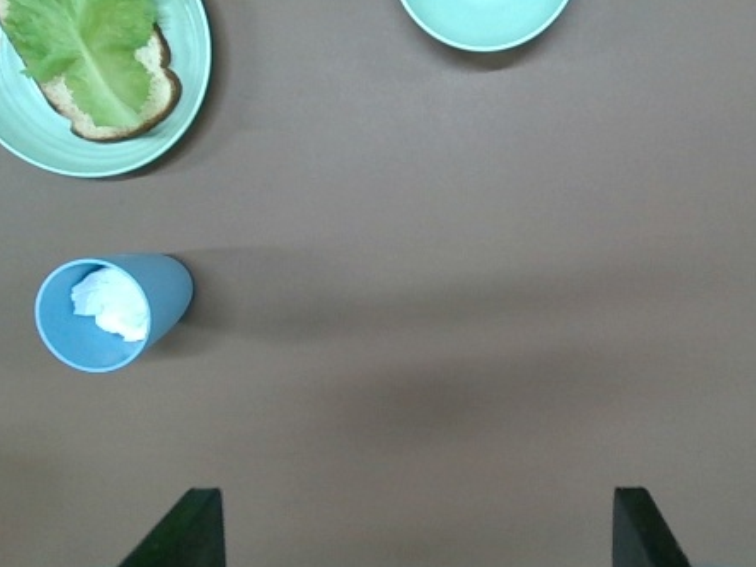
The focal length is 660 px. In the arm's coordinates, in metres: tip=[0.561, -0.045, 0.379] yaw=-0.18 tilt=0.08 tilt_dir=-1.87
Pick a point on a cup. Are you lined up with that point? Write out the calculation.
Cup: pixel (72, 337)
Going straight down, the gripper lands at: (454, 246)
Error right in the picture ≈ -0.273 m
Error up in the picture ≈ -0.045 m
Picture right, in the arm's axes = (cos(yaw), sin(yaw)) = (cos(-0.18), sin(-0.18)) = (0.984, -0.179)
Picture up, in the arm's axes = (-sin(yaw), cos(yaw)) = (0.179, 0.984)
Move = error right · picture right + error up · picture up = -0.273 · (0.984, -0.179) + (-0.045) · (0.179, 0.984) = (-0.277, 0.005) m
Target = tip + move = (0.561, -0.045) + (-0.277, 0.005) = (0.284, -0.040) m
Distance to move = √((-0.277)² + 0.005²) = 0.277 m
Lined up (within 0.02 m)? 0.277 ≥ 0.02, so no
